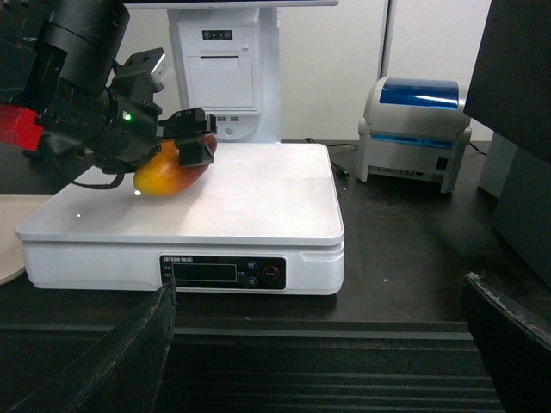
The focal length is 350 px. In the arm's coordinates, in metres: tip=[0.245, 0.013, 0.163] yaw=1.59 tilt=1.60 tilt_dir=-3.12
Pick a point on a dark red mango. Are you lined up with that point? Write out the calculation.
Dark red mango: at (164, 177)
Spot straight below the gripper: below the picture
Error right in the picture: about -0.139 m
Error up in the picture: about 0.272 m
Picture right, in the arm's axes = (cos(yaw), sin(yaw)) = (cos(1.59), sin(1.59)) = (-0.019, 1.000)
Picture up, in the arm's axes = (-sin(yaw), cos(yaw)) = (-1.000, -0.019)
Move = error right * picture right + error up * picture up = -0.139 * (-0.019, 1.000) + 0.272 * (-1.000, -0.019) = (-0.269, -0.144) m
Goal = tip + move = (0.245, 0.013) + (-0.269, -0.144) = (-0.024, -0.131) m
Length of the move = sqrt((-0.269)^2 + (-0.144)^2) = 0.305 m
Lined up (within 0.02 m)? 0.305 >= 0.02, so no
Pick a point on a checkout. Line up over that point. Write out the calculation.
Checkout: at (405, 249)
Spot straight below the gripper: below the picture
Error right in the picture: about 0.161 m
Error up in the picture: about 0.324 m
Picture right, in the arm's axes = (cos(yaw), sin(yaw)) = (cos(1.59), sin(1.59)) = (-0.019, 1.000)
Picture up, in the arm's axes = (-sin(yaw), cos(yaw)) = (-1.000, -0.019)
Move = error right * picture right + error up * picture up = 0.161 * (-0.019, 1.000) + 0.324 * (-1.000, -0.019) = (-0.327, 0.155) m
Goal = tip + move = (0.245, 0.013) + (-0.327, 0.155) = (-0.082, 0.168) m
Length of the move = sqrt((-0.327)^2 + 0.155^2) = 0.362 m
Lined up before moving (within 0.02 m)? 0.362 >= 0.02, so no
